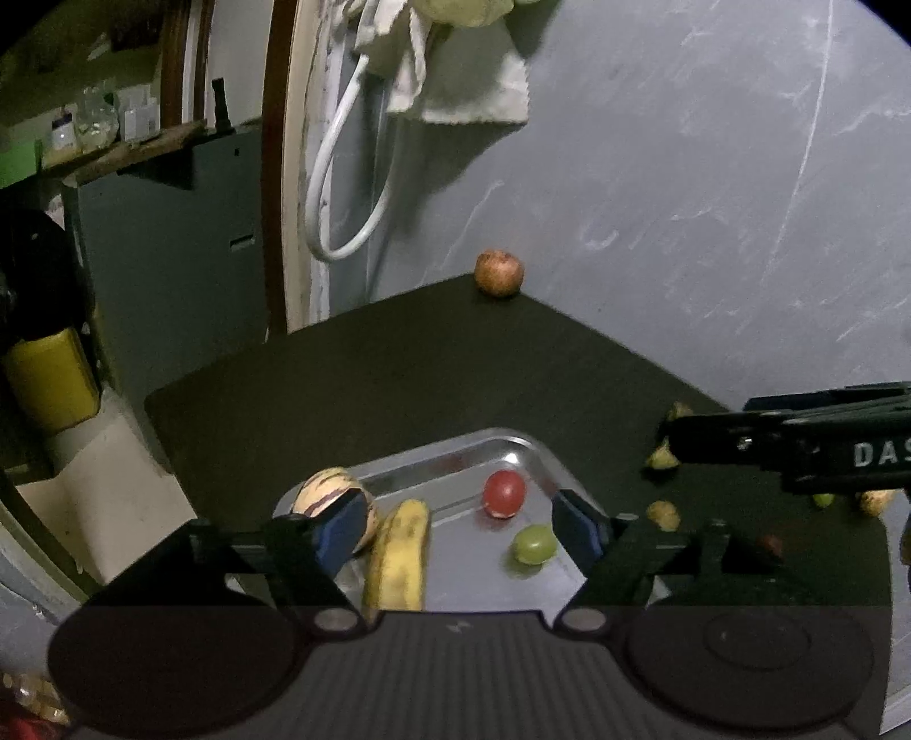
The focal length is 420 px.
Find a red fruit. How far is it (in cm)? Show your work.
Pixel: (504, 494)
Edge pixels: (498, 519), (508, 470)
Apparent span = √((508 - 498)² + (519 - 470)²) = 50 px
True span ≈ 3.4 cm
Depth = focal length × true span / apparent span = 420 × 3.4 / 50 = 28.6 cm
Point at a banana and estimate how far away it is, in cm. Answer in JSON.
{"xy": [398, 560], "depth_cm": 20.7}
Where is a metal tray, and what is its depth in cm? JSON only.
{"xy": [512, 447], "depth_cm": 32.2}
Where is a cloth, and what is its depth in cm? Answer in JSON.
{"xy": [472, 85], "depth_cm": 42.8}
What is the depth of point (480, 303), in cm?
52.6
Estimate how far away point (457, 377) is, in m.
0.40
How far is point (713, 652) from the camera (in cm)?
4.2
